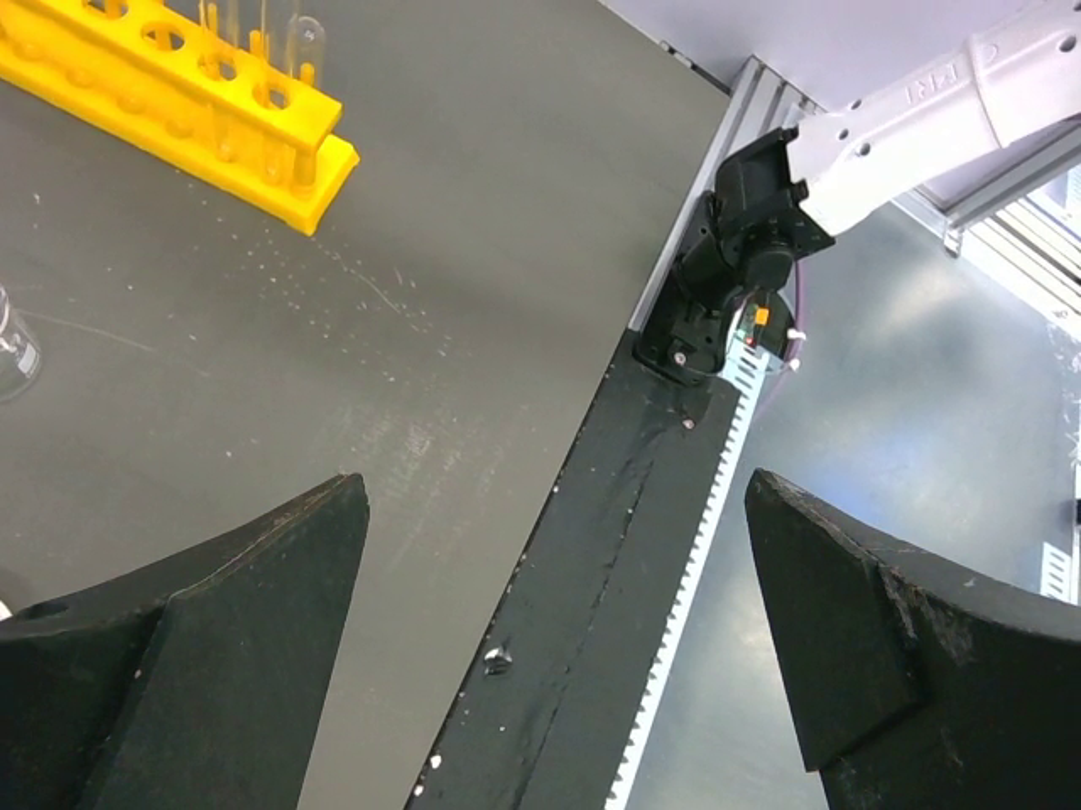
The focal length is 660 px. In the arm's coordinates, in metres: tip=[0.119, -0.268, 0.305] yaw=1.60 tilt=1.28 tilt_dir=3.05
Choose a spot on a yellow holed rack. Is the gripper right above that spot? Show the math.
Yellow holed rack: pixel (129, 66)
Where the gripper would land: (389, 606)
Gap right in the image ≈ -0.190 m
Gap up in the image ≈ 0.295 m
Image right, in the arm's axes = (cos(yaw), sin(yaw)) = (cos(1.60), sin(1.60)) = (-0.029, 1.000)
Image up, in the arm's axes = (-sin(yaw), cos(yaw)) = (-1.000, -0.029)
Move = gap right · image right + gap up · image up = -0.190 · (-0.029, 1.000) + 0.295 · (-1.000, -0.029) = (-0.289, -0.199) m
New position = tip + move = (0.119, -0.268) + (-0.289, -0.199) = (-0.170, -0.467) m
Distance to move = √((-0.289)² + (-0.199)²) = 0.351 m
Lined up (within 0.02 m)? 0.351 ≥ 0.02, so no
